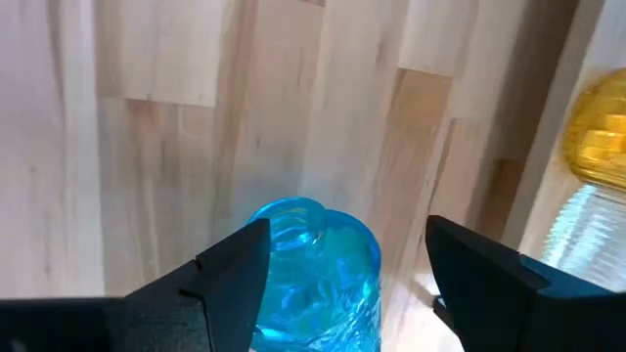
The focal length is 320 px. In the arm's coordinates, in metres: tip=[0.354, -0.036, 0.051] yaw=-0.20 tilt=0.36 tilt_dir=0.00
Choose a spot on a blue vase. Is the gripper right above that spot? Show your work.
Blue vase: pixel (320, 306)
Where the gripper would land: (299, 182)
Gap right in the picture ≈ -0.009 m, after correcting for the viewing angle (in raw pixels, the point is right of the landing spot)
Gap up in the picture ≈ -0.031 m
Picture right, in the arm's axes = (cos(yaw), sin(yaw)) = (cos(-0.20), sin(-0.20)) = (0.980, -0.199)
Picture up, in the arm's axes = (-sin(yaw), cos(yaw)) = (0.199, 0.980)
Move = gap right · picture right + gap up · picture up = -0.009 · (0.980, -0.199) + (-0.031) · (0.199, 0.980) = (-0.015, -0.029) m
New position = tip + move = (0.354, -0.036) + (-0.015, -0.029) = (0.339, -0.065) m
Distance to move = √((-0.015)² + (-0.029)²) = 0.033 m
Lined up (within 0.02 m)? 0.033 ≥ 0.02, so no
